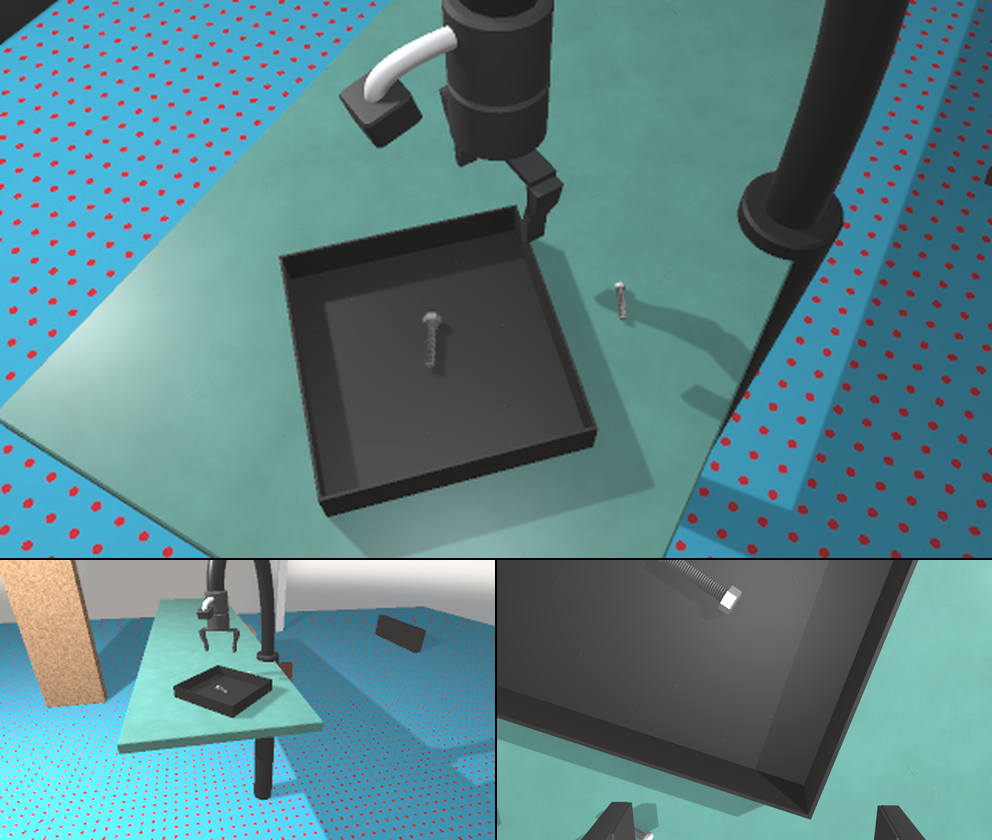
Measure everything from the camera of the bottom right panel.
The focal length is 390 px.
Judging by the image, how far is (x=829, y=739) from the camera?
212 mm

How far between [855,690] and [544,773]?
0.669ft

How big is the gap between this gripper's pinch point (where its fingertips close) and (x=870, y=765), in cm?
12.1

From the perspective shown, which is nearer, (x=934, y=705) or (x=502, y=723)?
(x=934, y=705)

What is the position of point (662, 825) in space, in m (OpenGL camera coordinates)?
(-0.055, -0.084, -0.257)

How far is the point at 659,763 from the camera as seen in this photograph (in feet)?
0.683

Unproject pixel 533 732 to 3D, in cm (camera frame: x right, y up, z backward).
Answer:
(-13.5, -2.1, -24.7)

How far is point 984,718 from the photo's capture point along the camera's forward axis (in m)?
0.221

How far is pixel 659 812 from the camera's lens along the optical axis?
0.254m

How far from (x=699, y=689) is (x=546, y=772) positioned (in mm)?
120

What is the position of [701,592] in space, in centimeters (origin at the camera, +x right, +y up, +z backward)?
(-2.4, 5.9, -21.3)

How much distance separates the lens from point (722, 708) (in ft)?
0.752

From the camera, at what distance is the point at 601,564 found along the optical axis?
21.4 centimetres

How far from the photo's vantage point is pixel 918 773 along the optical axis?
233 mm

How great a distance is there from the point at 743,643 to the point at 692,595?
3.9cm

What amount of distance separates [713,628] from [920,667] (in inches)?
4.67

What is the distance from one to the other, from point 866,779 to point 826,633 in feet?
0.307

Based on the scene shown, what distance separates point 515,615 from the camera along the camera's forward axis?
225 mm

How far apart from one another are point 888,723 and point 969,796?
0.225 ft

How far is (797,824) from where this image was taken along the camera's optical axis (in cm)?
24.8

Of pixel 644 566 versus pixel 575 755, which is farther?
pixel 575 755

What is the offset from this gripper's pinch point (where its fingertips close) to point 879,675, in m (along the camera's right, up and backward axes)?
(0.074, 0.058, -0.082)

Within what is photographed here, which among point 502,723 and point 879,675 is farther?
point 502,723

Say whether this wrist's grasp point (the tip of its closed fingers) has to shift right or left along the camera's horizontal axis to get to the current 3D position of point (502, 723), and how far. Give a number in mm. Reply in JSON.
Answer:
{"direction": "left", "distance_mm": 159}
